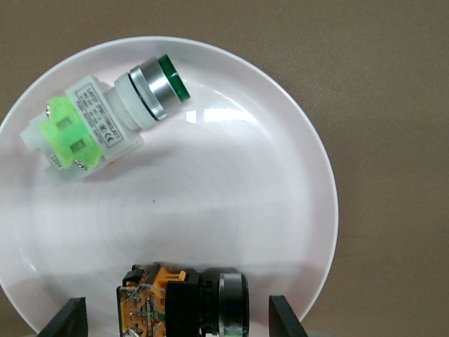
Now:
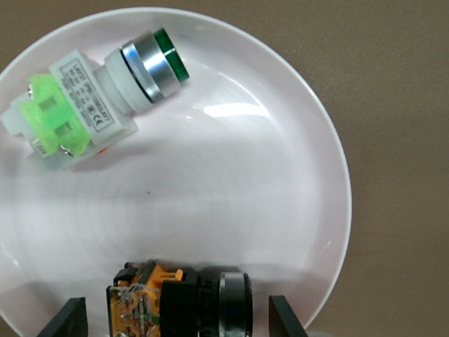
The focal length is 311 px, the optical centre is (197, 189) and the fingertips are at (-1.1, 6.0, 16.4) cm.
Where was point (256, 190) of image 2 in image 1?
[252, 197]
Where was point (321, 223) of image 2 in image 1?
[312, 227]
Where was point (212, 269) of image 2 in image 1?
[213, 270]
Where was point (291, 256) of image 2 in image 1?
[286, 257]
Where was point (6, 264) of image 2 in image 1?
[23, 265]
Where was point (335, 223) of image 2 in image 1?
[324, 227]
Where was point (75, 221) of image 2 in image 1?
[86, 227]
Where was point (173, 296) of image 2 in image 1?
[177, 295]
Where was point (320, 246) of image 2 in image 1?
[311, 248]
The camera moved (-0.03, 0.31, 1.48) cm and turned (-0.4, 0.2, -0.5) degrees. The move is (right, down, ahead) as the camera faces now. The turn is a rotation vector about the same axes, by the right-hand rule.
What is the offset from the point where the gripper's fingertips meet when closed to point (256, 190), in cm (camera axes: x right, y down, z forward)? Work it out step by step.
In image 1: (252, 197)
Lens distortion: small
Without the rotation = (252, 197) rotated by (0.4, -0.2, 0.5) degrees = (251, 195)
Parallax in x = 251 - 256 = -5 px, too small to triangulate
Depth by eye ~ 15.8 cm
Right of the camera = (x - centre x) * depth / focal length = (256 - 197) * 15.8 / 311 = 3.0 cm
Down from the camera = (y - centre y) * depth / focal length = (190 - 189) * 15.8 / 311 = 0.1 cm
From the fingertips = (right, down, depth) - fingertips = (3.0, 0.1, 15.8) - (-1.1, 6.0, 16.4) = (4.1, -5.9, -0.6) cm
Between the fingers? no
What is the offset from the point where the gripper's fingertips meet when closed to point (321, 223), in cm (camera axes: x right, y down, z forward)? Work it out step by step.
In image 1: (312, 227)
Lens distortion: small
Without the rotation = (312, 227) rotated by (0.4, -0.2, 0.5) degrees = (310, 226)
Parallax in x = 310 - 321 = -11 px
Pixels from centre = 310 - 197 = 113 px
Depth = (focal length * move right - pixels from centre * move ahead) / parallax = (311 * (-0.03) - 113 * 1.48) / (-11) = (-9.33 - 167.24) / (-11) = -176.57 / (-11) = 16.1 cm
Right of the camera = (x - centre x) * depth / focal length = (321 - 197) * 16.1 / 311 = 6.4 cm
Down from the camera = (y - centre y) * depth / focal length = (223 - 189) * 16.1 / 311 = 1.8 cm
From the fingertips = (right, down, depth) - fingertips = (6.4, 1.8, 16.1) - (-1.1, 6.0, 16.4) = (7.5, -4.2, -0.3) cm
Between the fingers? no
